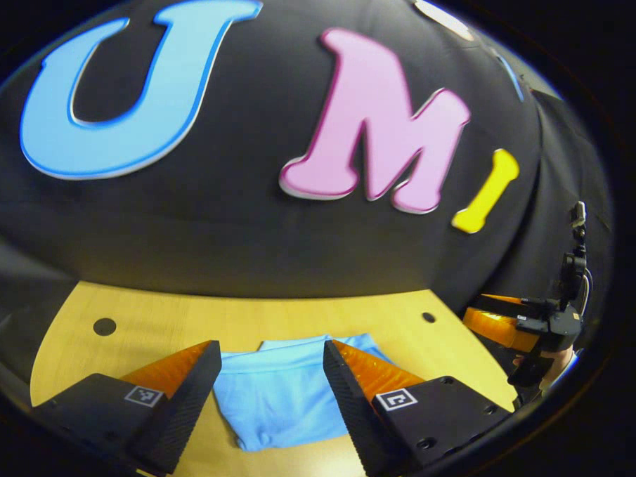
Operator: Compare the depth of pixel [393, 235] and pixel [205, 237]. Which is farther?
Robot: pixel [393, 235]
Operator: Is pixel [380, 249] nearer than 0.3 meters to the camera or not? Answer yes or no.
Robot: no
Operator: what is distance between pixel [377, 88] and pixel [380, 249]
(in metres) Just the number.
Robot: 0.352
Operator: Tell me which of pixel [218, 203] and pixel [436, 218] is more distant from the lens.
Robot: pixel [436, 218]
